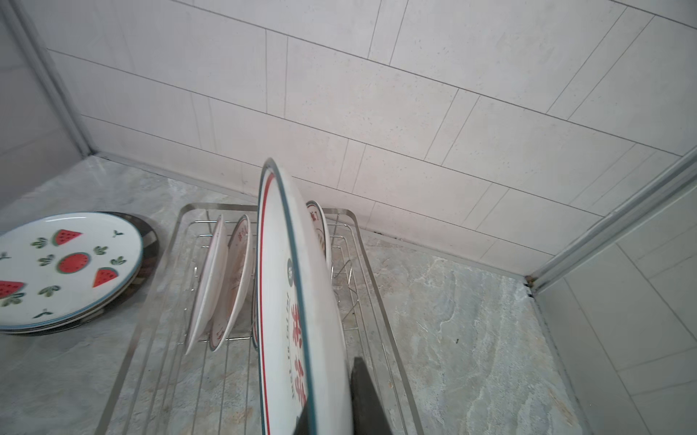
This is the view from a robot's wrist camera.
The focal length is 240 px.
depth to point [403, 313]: 48.9cm
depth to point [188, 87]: 49.2cm
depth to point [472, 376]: 43.6cm
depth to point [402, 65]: 40.3cm
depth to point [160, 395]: 33.4cm
